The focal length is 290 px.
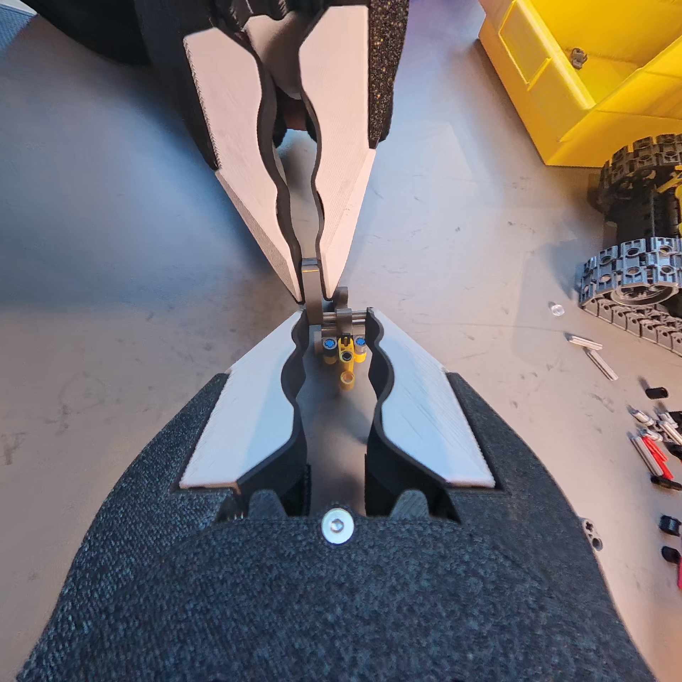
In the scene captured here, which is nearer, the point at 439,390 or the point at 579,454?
the point at 439,390

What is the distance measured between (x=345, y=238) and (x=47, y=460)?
0.517 feet

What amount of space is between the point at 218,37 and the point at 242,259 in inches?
3.62

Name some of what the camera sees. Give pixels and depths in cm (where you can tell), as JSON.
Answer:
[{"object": "yellow parts bin", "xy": [590, 92]}, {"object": "clear stud", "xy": [556, 309]}, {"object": "beam", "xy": [309, 287], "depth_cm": 13.3}, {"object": "tracked brick model", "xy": [645, 287], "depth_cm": 19.2}]

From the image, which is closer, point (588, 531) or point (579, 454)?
point (588, 531)

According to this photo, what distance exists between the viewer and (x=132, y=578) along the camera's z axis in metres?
0.048

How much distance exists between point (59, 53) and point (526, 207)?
1.166ft

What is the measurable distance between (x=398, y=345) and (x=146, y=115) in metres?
0.228

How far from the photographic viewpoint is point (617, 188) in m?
0.240

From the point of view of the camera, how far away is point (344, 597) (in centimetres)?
4.3

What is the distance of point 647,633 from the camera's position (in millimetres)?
146

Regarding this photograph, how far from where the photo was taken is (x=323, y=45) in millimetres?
100

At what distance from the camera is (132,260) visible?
0.156 metres

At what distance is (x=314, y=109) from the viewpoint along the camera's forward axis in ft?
0.350

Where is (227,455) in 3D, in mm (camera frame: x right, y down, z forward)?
(-27, 27, 68)

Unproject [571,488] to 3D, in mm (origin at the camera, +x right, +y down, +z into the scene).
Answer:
(132, 85, 164)

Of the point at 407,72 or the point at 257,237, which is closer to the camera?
the point at 257,237

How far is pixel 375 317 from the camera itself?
126 millimetres
